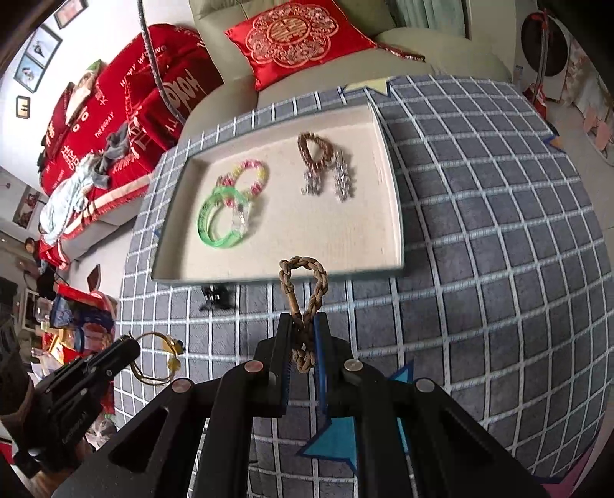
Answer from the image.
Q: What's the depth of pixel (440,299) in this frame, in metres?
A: I'd say 0.174 m.
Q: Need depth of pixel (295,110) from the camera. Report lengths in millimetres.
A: Roughly 325 mm from the viewpoint.
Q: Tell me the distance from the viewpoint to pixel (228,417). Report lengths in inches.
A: Roughly 2.0 in from the viewpoint.
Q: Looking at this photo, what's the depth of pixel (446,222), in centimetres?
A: I'd estimate 19.0 cm.
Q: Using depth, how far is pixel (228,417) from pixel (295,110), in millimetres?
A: Approximately 396 mm.
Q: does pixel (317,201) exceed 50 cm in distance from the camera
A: no
